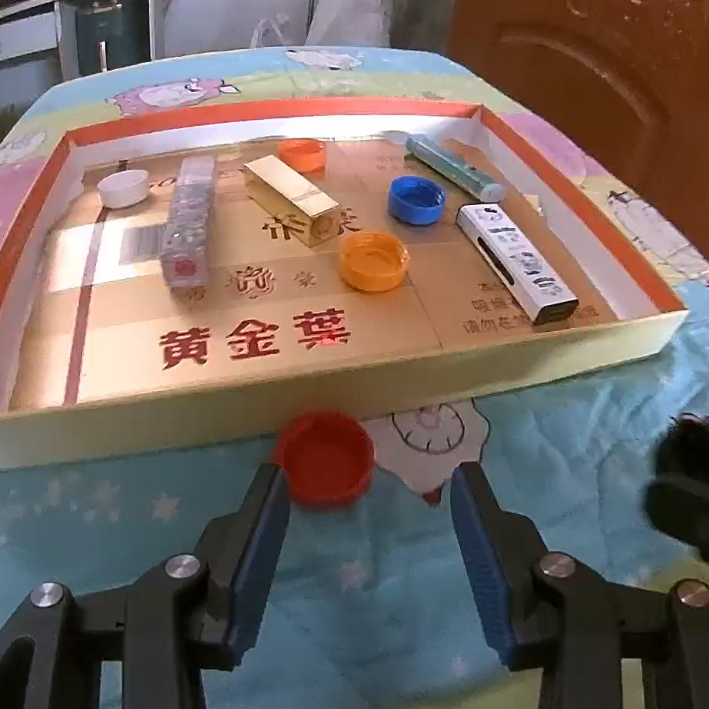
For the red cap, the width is 3 centimeters.
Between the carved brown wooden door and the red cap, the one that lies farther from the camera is the carved brown wooden door.
